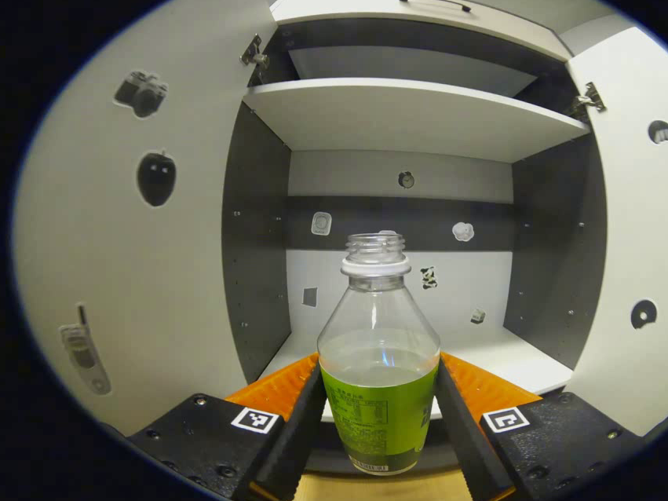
How far do you reckon the spot at <440, 385> is from the spot at <471, 309>? (in inches) Spell it out.
Seventeen inches.

Does the spot at <440, 385> lie beyond 2 inches of the camera?
Yes.

The spot at <223, 282> closer than 22 inches to the lens?
Yes.

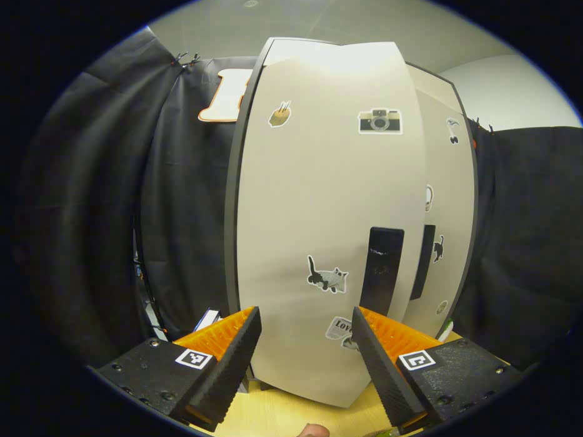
How far do you reckon the spot at <373, 344> is from the spot at <245, 251>? (in inches) Spell it out.
Nine inches.

Does the spot at <193, 271> lie beyond 10 inches of the camera?
Yes.

The spot at <209, 260> closer than 50 inches to the lens?
Yes.

